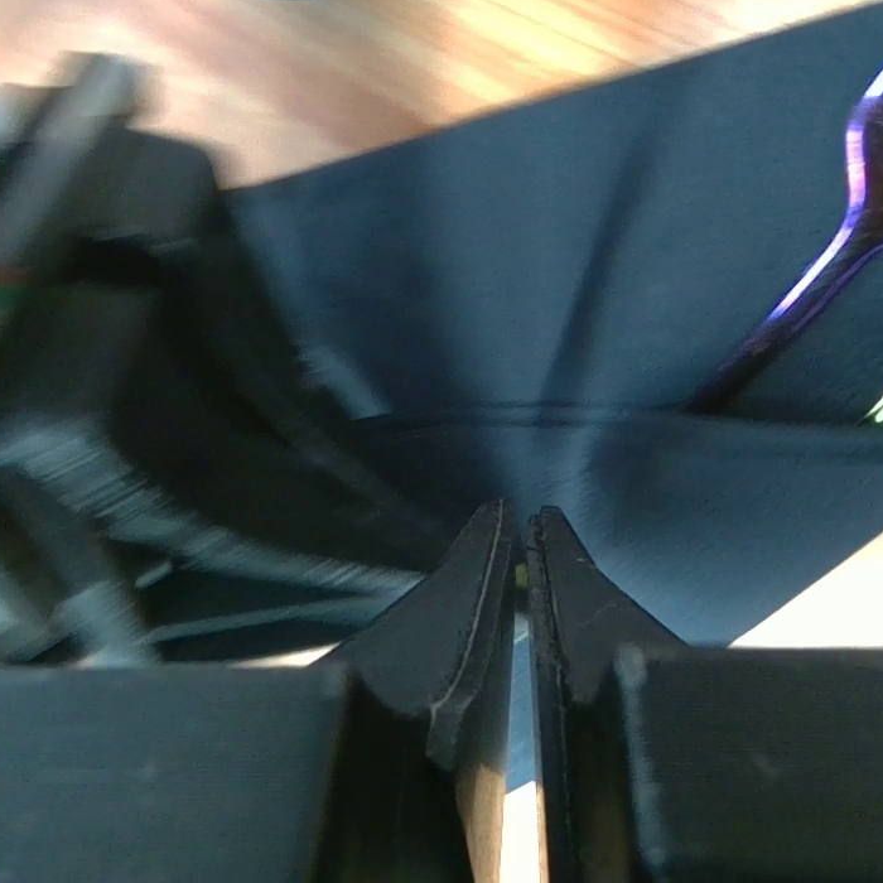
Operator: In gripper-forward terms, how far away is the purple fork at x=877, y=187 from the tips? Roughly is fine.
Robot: The purple fork at x=877, y=187: 13 millimeters.
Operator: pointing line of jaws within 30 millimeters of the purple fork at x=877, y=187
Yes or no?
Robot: no
